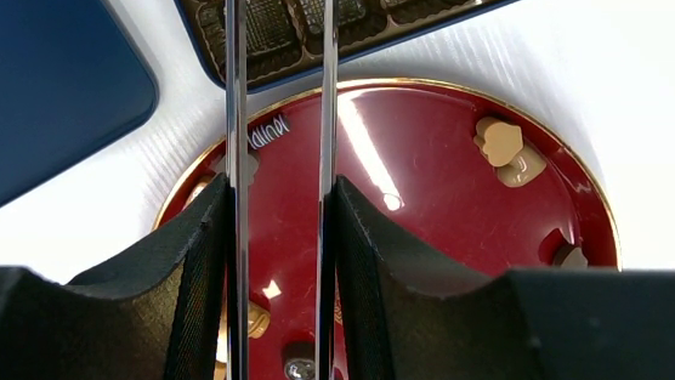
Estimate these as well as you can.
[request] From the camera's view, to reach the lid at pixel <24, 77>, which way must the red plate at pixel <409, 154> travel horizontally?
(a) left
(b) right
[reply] a
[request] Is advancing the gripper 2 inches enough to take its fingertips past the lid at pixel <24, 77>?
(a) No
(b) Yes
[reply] a
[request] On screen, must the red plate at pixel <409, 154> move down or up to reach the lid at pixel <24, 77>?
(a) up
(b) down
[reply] a
